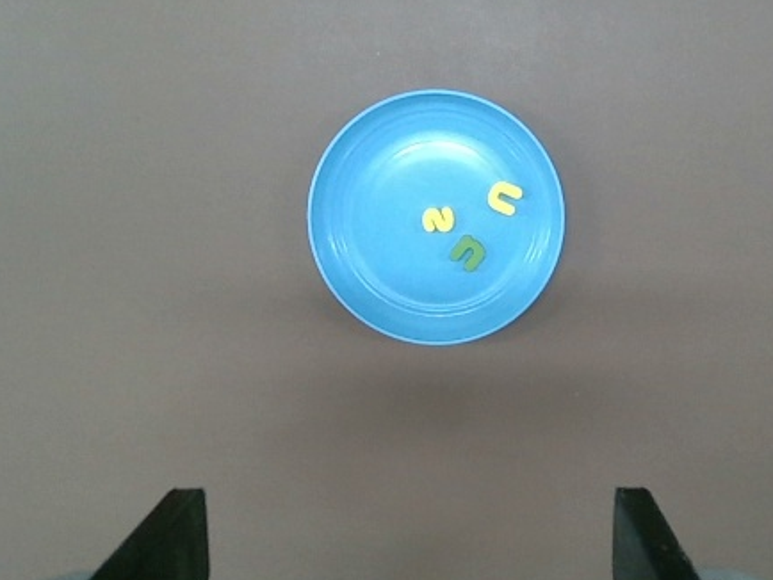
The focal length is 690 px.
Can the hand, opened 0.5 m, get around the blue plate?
yes
